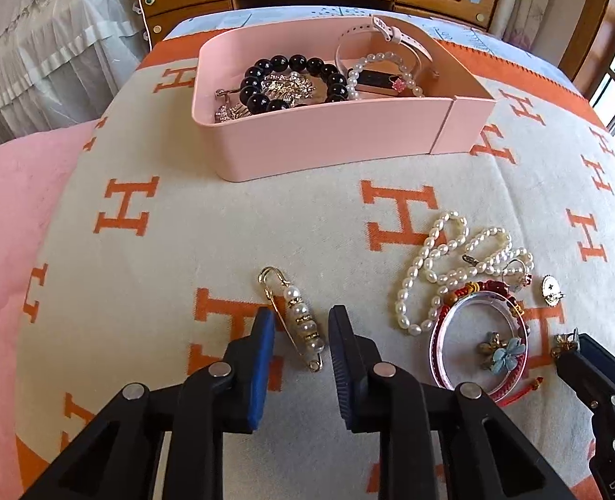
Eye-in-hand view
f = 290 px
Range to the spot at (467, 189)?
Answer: approximately 159mm
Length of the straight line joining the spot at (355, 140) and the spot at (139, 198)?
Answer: approximately 138mm
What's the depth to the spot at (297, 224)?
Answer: approximately 149mm
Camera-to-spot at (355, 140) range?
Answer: approximately 148mm
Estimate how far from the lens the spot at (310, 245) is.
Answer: approximately 145mm
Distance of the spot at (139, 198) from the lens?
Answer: approximately 160mm
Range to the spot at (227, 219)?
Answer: approximately 151mm
